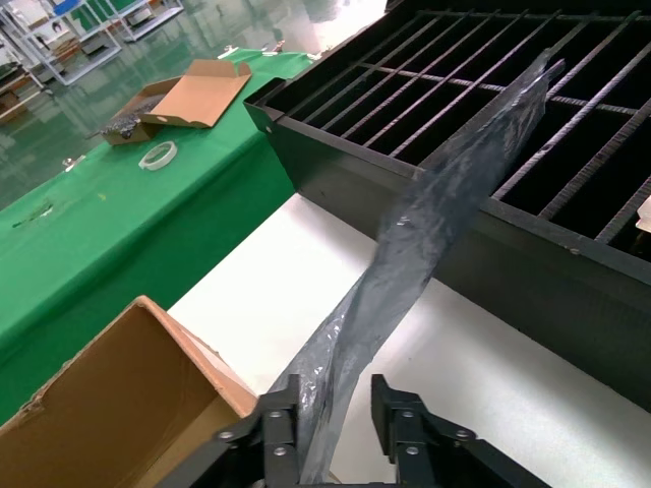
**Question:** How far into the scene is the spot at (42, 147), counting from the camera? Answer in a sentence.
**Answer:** From where the picture was taken, the spot at (42, 147) is about 413.7 cm away.

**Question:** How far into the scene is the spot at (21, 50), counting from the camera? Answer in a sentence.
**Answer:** From where the picture was taken, the spot at (21, 50) is about 511.2 cm away.

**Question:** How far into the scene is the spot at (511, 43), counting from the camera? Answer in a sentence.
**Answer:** From where the picture was taken, the spot at (511, 43) is about 45.6 cm away.

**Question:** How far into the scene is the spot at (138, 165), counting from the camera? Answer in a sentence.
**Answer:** From where the picture was taken, the spot at (138, 165) is about 95.8 cm away.

